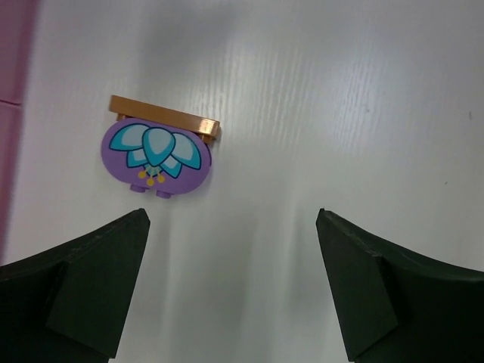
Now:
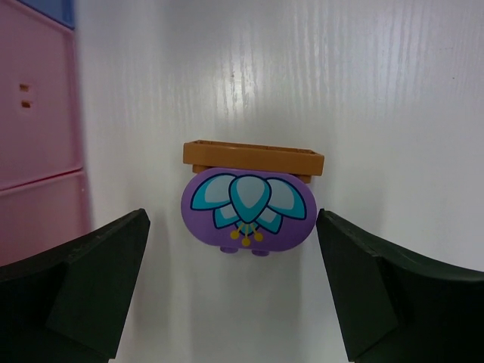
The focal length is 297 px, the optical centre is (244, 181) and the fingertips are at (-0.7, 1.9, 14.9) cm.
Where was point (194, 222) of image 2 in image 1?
[110, 160]
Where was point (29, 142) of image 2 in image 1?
out of view
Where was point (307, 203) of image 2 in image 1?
[202, 157]
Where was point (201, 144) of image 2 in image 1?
[126, 99]
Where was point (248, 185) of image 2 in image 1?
[158, 135]
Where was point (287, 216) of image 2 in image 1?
[186, 165]
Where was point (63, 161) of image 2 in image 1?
[6, 91]
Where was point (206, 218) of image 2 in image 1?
[120, 157]
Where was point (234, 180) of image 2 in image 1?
[147, 130]
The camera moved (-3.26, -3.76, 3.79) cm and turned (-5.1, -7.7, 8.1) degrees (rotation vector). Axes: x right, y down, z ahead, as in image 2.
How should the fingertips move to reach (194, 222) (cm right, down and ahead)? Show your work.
In image 1: (110, 160)
Lens distortion: small
Without the rotation = (110, 160) rotated by (5.1, 7.7, -8.1) degrees = (151, 151)
Shift in y = 151 - 222 = -71 px
Pixels from centre = 151 - 181 = -30 px
Depth = (focal length * move down - pixels from centre * move ahead) / shift = (297 * (-3.76) - (-30) * 3.79) / (-71) = (-1116.72 - (-113.7)) / (-71) = -1003.02 / (-71) = 14.1 cm
Right of the camera = (x - centre x) * depth / focal length = (194 - 244) * 14.1 / 297 = -2.4 cm
Down from the camera = (y - centre y) * depth / focal length = (222 - 181) * 14.1 / 297 = 1.9 cm
Offset = (right, down, depth) - fingertips = (-2.4, 1.9, 14.1) - (-0.7, 1.9, 14.9) = (-1.7, 0.0, -0.8) cm
Would closing now pinch that exact spot? yes
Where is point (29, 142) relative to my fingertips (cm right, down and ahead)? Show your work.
In image 1: out of view, so can't triangulate
Depth by eye ~ 13.0 cm
Right of the camera ~ -9.6 cm
Down from the camera ~ -1.7 cm
Offset = (right, down, depth) - fingertips = (-9.6, -1.7, 13.0) - (-0.7, 1.9, 14.9) = (-8.9, -3.6, -1.9) cm
Would closing now pinch that exact spot? no
